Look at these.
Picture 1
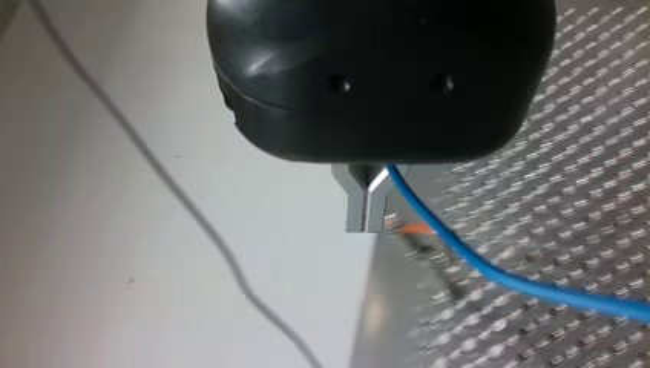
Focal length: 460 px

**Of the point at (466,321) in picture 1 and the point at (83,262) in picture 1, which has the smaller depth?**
the point at (466,321) in picture 1

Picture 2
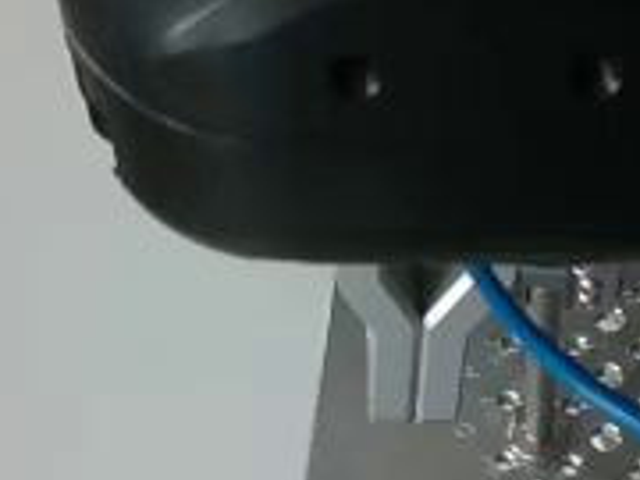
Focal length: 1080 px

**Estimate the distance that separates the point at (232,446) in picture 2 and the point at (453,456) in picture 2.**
0.072 m

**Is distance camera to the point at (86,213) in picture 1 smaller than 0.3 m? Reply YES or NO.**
NO

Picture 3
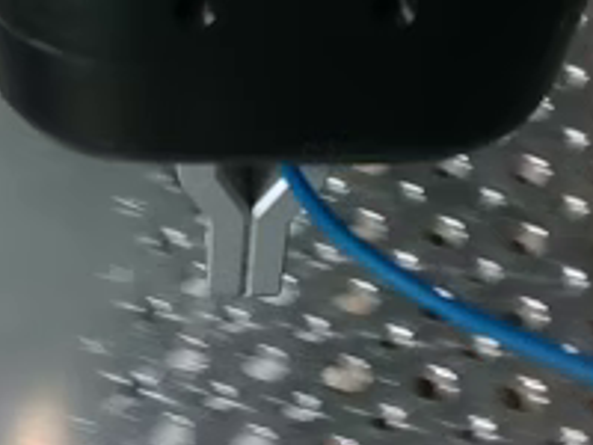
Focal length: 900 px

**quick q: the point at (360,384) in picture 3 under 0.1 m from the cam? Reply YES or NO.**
NO

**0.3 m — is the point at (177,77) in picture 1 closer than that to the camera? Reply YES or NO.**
NO

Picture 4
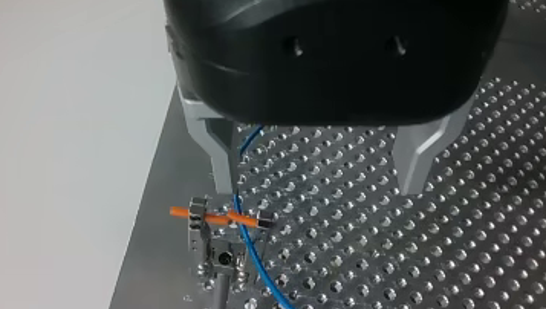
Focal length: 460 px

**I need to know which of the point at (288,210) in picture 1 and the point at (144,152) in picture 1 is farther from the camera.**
the point at (144,152) in picture 1

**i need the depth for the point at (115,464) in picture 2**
0.353 m

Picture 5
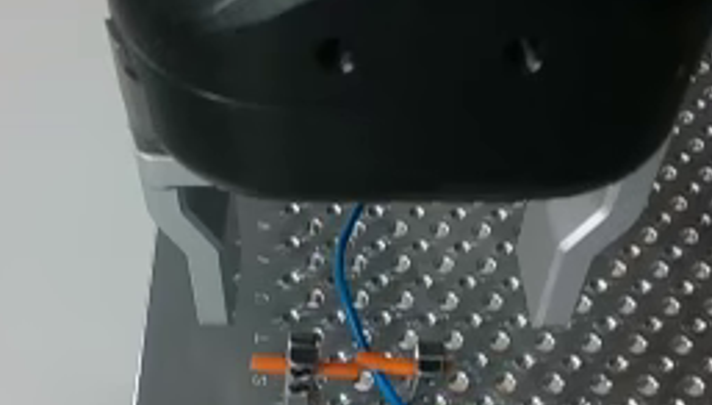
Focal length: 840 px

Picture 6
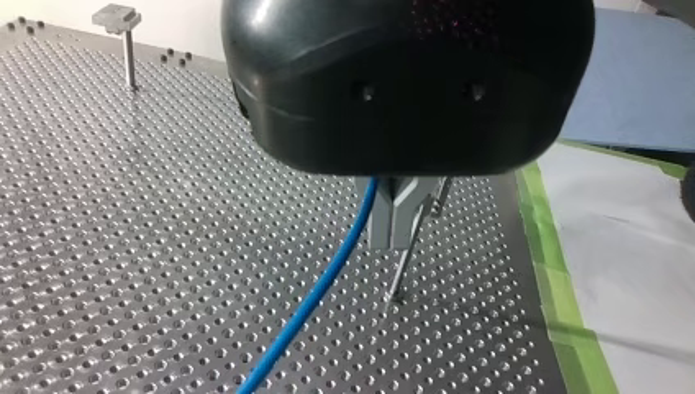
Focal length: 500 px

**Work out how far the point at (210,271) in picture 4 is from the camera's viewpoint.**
0.216 m

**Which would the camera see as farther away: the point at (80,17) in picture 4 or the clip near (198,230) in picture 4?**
the point at (80,17) in picture 4

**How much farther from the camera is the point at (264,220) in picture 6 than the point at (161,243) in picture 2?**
0.143 m

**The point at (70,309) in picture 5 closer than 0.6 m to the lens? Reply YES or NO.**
YES

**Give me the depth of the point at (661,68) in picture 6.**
1.019 m

